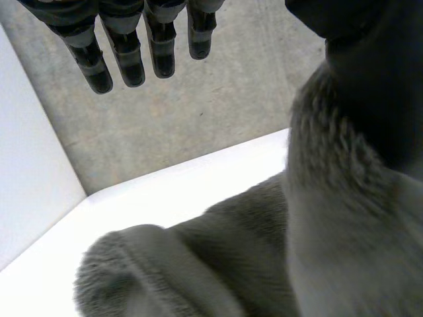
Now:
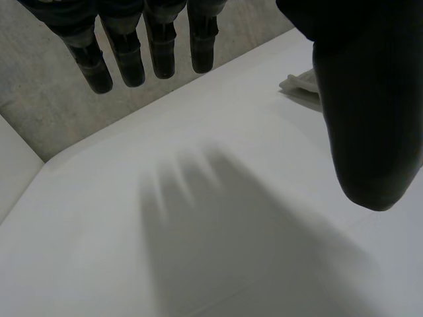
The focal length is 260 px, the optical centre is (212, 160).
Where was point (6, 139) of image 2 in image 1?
[62, 173]
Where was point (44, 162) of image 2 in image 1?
[87, 195]
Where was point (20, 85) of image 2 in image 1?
[84, 131]
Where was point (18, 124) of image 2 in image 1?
[76, 161]
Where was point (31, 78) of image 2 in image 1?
[93, 127]
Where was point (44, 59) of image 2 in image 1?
[106, 114]
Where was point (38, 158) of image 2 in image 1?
[82, 191]
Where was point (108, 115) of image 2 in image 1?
[147, 166]
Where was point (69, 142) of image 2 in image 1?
[110, 183]
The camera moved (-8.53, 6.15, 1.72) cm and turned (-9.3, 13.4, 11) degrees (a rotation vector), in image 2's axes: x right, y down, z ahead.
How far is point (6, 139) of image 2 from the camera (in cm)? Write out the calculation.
Match in image 1: (62, 173)
Lens distortion: small
Corrected for the turn = (62, 173) rotated by (9.3, -13.4, -11) degrees = (-30, 170)
Parallax in x = -30 - 6 = -36 px
Pixels from centre = -30 - 212 = -242 px
Depth = (focal length * move right - pixels from centre * move ahead) / parallax = (260 * (-8.53) - (-242) * 1.72) / (-36) = (-2217.8 - (-416.24)) / (-36) = -1801.56 / (-36) = 50.0 cm
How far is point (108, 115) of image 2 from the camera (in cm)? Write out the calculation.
Match in image 1: (147, 166)
Lens distortion: small
Corrected for the turn = (147, 166) rotated by (9.3, -13.4, -11) degrees = (75, 142)
Parallax in x = 75 - 108 = -33 px
Pixels from centre = 75 - 212 = -137 px
Depth = (focal length * move right - pixels from centre * move ahead) / parallax = (260 * (-8.53) - (-137) * 1.72) / (-33) = (-2217.8 - (-235.64)) / (-33) = -1982.16 / (-33) = 60.1 cm
